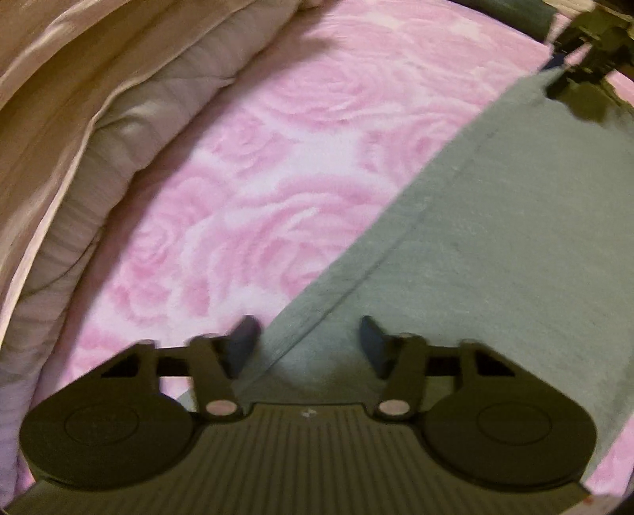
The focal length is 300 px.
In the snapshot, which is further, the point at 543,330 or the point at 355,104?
the point at 355,104

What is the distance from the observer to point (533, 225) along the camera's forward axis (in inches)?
5.78

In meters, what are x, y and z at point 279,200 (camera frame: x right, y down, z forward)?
(-0.018, -0.032, 0.174)

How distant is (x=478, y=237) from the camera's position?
150 millimetres

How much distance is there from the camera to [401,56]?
228mm

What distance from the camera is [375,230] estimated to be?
15.9 centimetres

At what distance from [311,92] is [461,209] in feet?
0.485

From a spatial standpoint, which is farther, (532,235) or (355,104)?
(355,104)

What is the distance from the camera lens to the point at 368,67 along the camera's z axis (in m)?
0.223

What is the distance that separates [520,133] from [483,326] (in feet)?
0.530

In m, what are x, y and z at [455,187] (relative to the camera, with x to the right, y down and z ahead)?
(0.091, -0.041, 0.164)

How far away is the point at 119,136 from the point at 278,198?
0.373 feet

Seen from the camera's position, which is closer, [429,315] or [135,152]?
[429,315]

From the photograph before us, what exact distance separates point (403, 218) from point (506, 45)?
319 mm

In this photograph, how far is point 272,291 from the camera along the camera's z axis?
6.02 inches

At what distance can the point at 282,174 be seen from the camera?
0.182 meters

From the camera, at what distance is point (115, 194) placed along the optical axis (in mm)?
162

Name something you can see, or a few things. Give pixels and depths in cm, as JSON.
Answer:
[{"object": "pants", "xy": [515, 246], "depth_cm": 14.4}]
